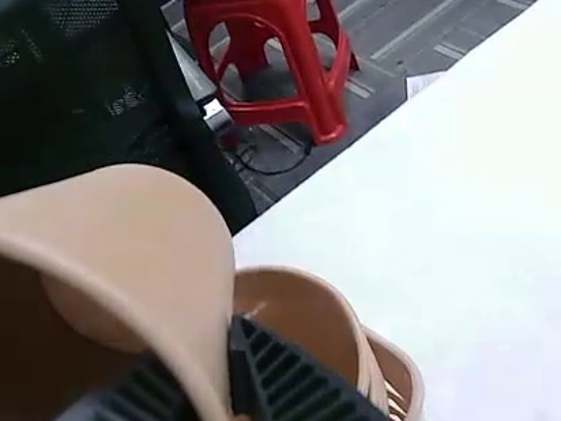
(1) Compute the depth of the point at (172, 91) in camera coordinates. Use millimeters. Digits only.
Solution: 655
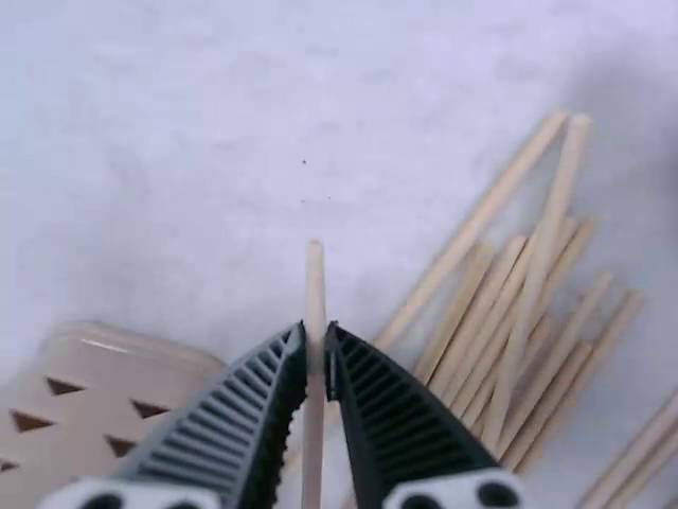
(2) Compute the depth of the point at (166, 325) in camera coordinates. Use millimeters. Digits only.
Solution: 171
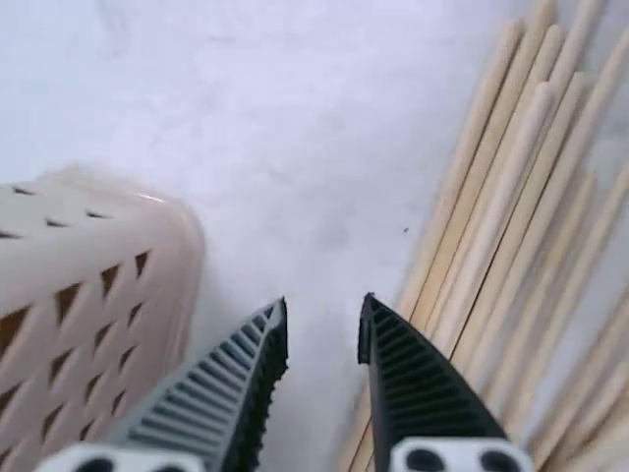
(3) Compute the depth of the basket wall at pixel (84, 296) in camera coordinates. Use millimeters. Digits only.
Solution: 116
